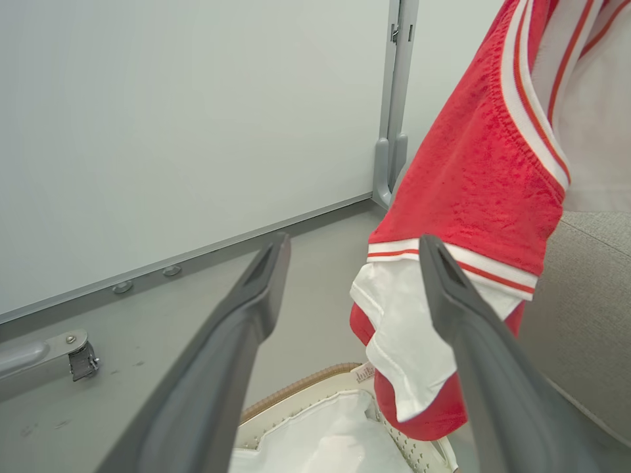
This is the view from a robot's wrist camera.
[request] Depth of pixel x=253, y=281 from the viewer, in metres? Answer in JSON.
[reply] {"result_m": 0.086}
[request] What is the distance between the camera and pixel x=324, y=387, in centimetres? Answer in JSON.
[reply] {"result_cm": 42.6}
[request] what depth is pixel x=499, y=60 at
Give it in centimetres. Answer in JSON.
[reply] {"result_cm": 16.0}
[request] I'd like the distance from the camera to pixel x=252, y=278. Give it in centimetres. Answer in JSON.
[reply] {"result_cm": 8.7}
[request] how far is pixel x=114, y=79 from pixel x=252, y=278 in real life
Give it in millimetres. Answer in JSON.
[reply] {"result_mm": 565}
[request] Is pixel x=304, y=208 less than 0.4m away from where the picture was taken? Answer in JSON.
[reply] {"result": false}
